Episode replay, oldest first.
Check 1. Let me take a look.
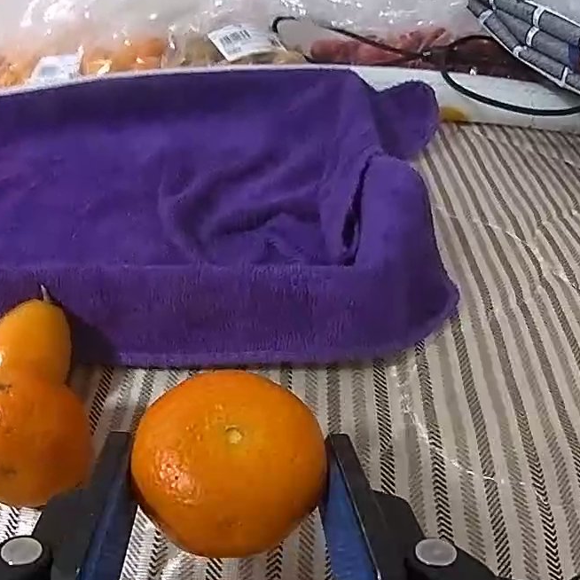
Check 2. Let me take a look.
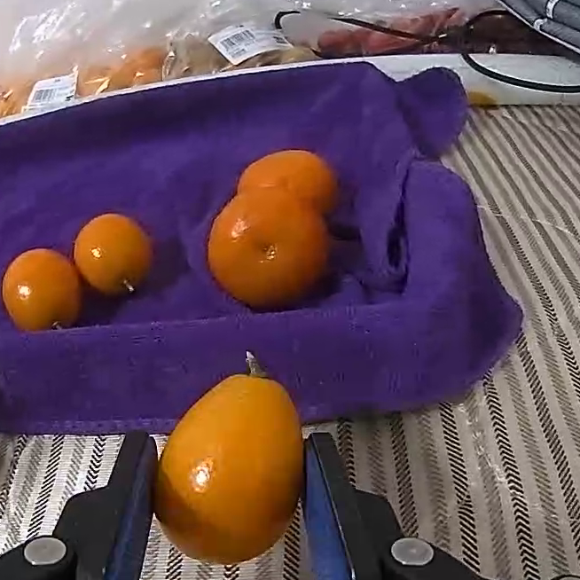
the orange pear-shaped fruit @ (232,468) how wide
1.2 in
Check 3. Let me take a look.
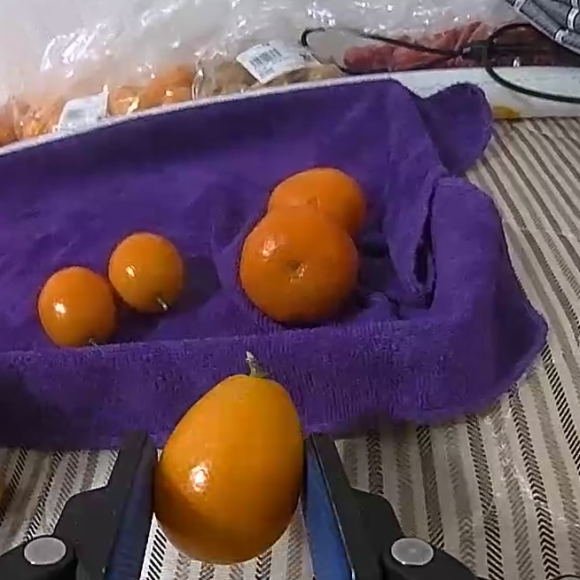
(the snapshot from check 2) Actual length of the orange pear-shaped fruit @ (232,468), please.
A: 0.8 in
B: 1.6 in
B
